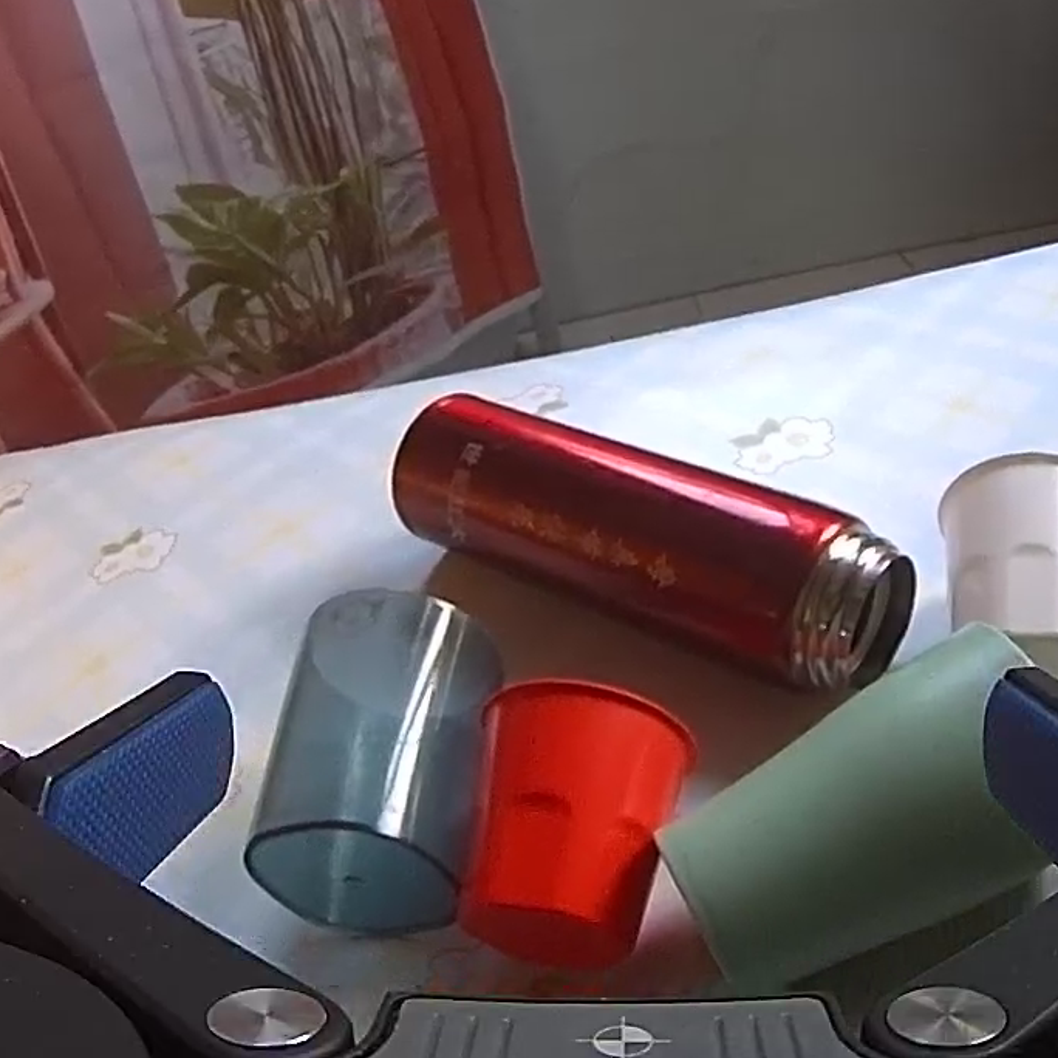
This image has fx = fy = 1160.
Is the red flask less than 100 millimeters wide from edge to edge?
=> yes
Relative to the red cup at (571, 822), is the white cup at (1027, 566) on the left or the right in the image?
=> right
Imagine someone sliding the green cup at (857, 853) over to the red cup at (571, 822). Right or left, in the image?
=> left
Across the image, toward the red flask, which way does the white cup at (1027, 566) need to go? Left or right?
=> left
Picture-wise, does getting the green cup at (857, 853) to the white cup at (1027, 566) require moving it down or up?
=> up
